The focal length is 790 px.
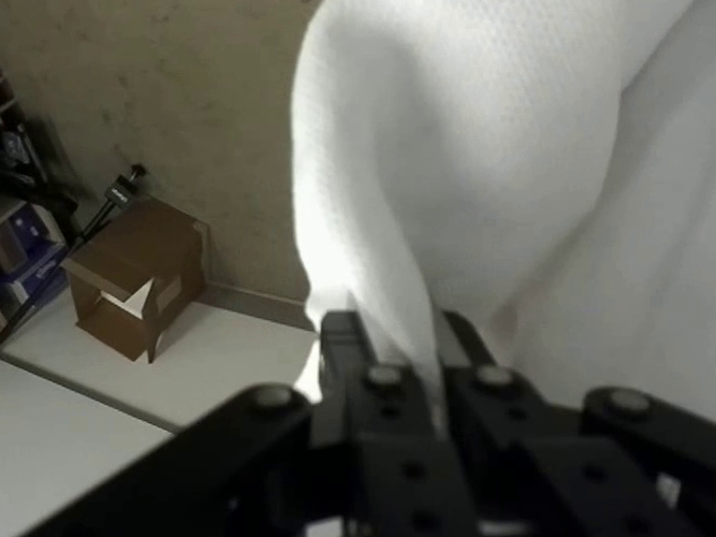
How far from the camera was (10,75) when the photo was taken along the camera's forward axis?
238.4 centimetres

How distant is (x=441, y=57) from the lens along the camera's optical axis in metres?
0.19

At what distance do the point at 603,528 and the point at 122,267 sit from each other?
86.81 inches

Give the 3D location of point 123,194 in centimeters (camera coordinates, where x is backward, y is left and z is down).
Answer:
(-235.2, 72.1, -22.7)

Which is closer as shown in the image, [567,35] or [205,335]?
[567,35]

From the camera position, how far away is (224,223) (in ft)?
7.41

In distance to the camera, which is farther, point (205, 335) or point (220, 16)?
point (205, 335)

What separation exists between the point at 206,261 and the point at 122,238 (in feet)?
0.93

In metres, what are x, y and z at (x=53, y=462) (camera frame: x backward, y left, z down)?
(-2.090, 0.839, 0.537)

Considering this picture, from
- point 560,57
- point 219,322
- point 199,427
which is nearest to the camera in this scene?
point 199,427

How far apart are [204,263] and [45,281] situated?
64.4cm

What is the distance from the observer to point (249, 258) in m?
2.30

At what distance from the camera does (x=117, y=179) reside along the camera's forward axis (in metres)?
2.33

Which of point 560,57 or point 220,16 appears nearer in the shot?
point 560,57

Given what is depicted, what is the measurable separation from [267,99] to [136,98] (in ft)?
1.57

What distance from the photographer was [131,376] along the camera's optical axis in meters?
2.27

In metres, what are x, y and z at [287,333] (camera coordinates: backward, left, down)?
(-2.278, 0.208, 0.188)

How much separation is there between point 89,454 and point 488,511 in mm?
2166

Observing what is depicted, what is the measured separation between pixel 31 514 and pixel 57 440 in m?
0.23

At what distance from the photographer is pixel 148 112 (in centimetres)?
213.7

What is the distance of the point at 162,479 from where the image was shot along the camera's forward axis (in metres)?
0.10

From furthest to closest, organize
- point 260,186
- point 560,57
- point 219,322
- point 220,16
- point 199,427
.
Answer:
point 219,322 > point 260,186 > point 220,16 > point 560,57 > point 199,427

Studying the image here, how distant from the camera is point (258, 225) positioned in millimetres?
2180
